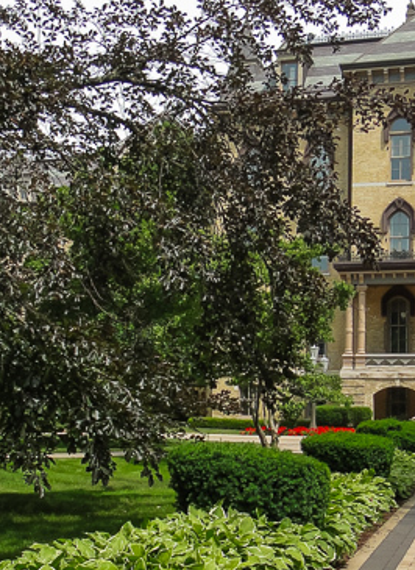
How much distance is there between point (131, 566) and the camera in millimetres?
6739

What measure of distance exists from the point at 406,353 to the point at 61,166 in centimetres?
3993

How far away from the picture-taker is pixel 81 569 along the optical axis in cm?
644

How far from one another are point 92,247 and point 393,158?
43.5m

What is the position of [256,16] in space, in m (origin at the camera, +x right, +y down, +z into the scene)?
(0.49, -2.68, 9.77)

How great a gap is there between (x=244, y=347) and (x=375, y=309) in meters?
41.2

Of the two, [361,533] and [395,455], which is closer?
[361,533]

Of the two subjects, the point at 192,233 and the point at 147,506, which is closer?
the point at 192,233

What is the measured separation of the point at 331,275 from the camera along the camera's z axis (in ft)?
166

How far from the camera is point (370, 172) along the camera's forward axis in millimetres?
51551

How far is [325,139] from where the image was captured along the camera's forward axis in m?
9.87

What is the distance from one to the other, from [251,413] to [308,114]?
18.0ft

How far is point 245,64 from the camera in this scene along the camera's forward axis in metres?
9.80

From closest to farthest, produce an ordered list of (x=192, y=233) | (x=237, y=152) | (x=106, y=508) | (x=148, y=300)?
1. (x=192, y=233)
2. (x=237, y=152)
3. (x=106, y=508)
4. (x=148, y=300)

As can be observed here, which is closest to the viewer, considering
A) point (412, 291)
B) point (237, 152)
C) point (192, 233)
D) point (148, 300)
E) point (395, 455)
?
point (192, 233)

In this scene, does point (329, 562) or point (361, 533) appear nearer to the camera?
point (329, 562)

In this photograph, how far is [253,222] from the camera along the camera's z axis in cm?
941

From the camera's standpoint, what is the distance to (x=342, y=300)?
34.2 m

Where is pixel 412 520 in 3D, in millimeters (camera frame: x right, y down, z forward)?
(2962, 3400, 13531)

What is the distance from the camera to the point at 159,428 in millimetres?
8108

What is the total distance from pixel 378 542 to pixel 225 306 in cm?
406

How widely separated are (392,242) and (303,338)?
4044cm

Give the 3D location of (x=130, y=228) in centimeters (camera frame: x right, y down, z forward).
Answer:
(-75, -54, 924)
